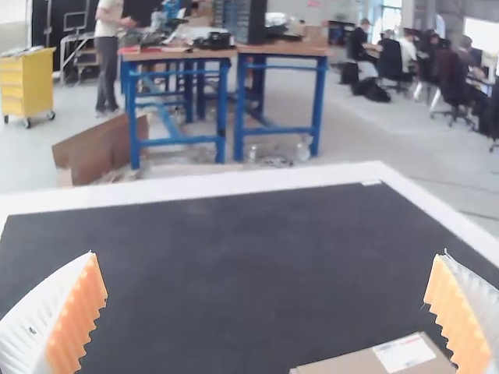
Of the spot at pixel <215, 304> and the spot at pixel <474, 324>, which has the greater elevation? The spot at pixel <474, 324> is higher.
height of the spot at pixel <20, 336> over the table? Its height is 35.5 cm.
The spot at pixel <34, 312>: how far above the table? It's 35.5 cm up.
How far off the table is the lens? The camera is at 42.6 cm.
